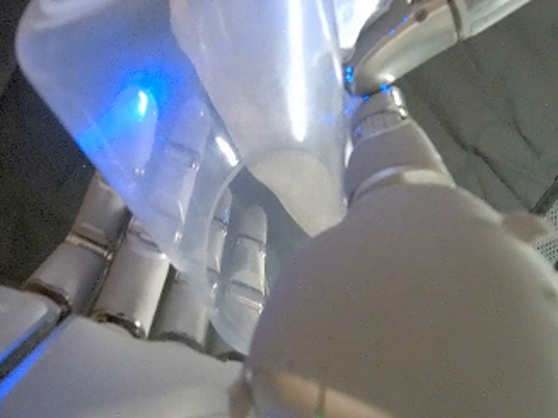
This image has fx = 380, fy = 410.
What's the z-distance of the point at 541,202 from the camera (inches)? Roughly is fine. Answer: 29
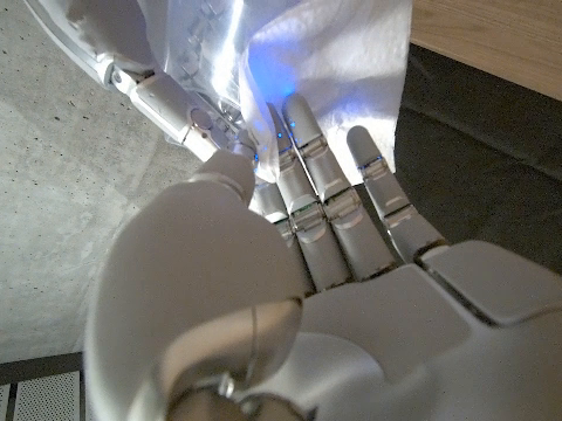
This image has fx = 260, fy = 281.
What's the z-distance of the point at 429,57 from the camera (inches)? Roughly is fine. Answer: 18
